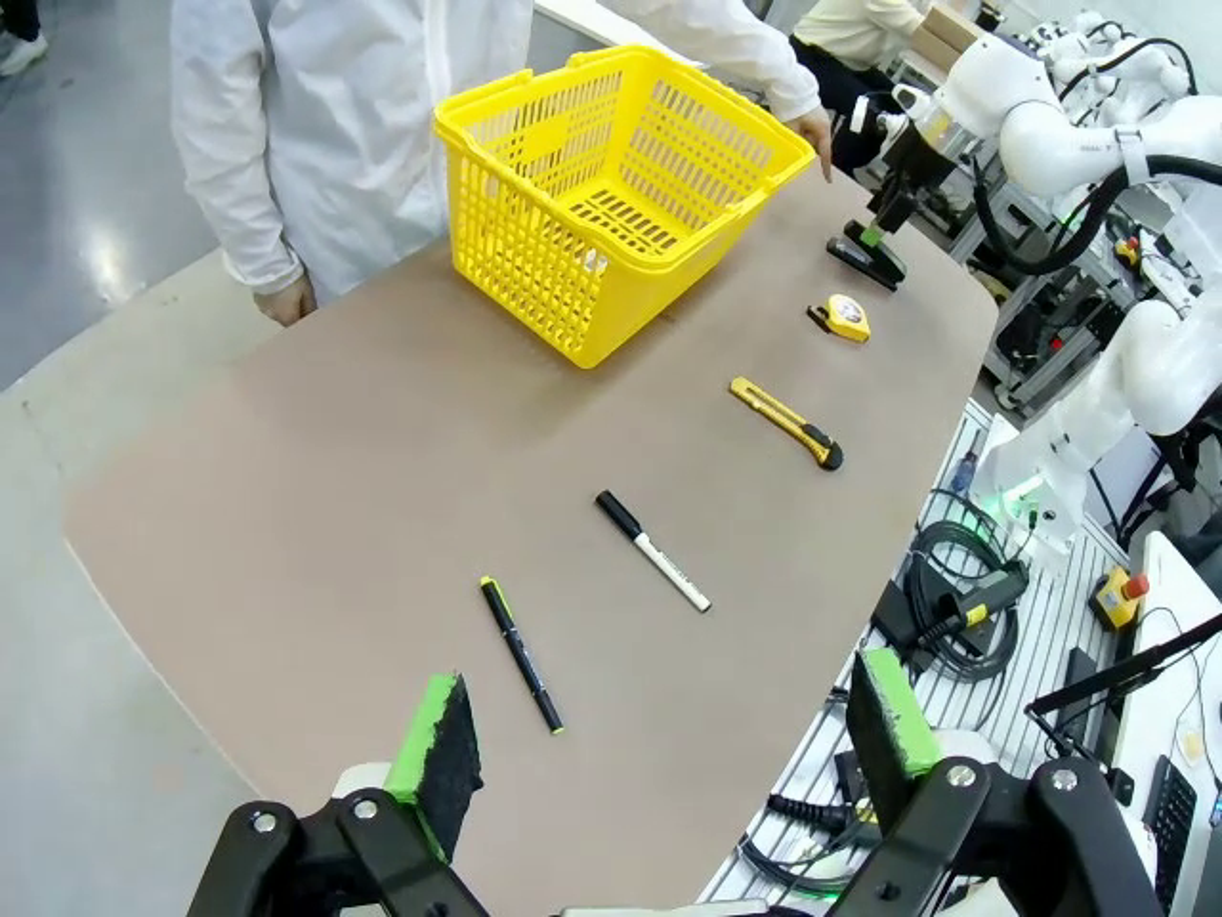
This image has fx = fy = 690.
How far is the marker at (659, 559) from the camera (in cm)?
60.2
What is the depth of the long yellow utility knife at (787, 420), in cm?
74.2
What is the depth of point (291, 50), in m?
0.522
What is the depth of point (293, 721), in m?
0.444
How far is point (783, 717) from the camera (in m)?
0.565
